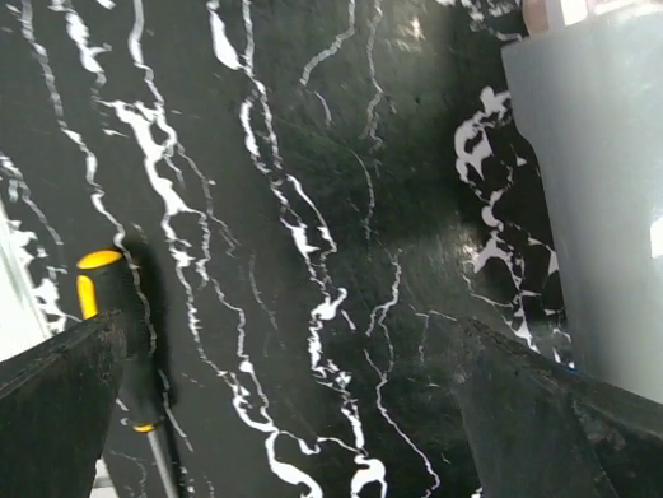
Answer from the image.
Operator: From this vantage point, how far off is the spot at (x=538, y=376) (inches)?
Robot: Close to 3.9in.
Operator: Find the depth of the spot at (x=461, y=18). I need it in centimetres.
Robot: About 24.5cm from the camera.
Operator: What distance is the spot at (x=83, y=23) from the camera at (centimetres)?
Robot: It's about 26.2cm away.
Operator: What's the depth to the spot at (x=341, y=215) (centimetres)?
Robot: Around 27.3cm.
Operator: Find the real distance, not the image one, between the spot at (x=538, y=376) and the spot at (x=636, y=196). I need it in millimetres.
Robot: Close to 39mm.
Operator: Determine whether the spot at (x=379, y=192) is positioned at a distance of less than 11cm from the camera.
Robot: No.
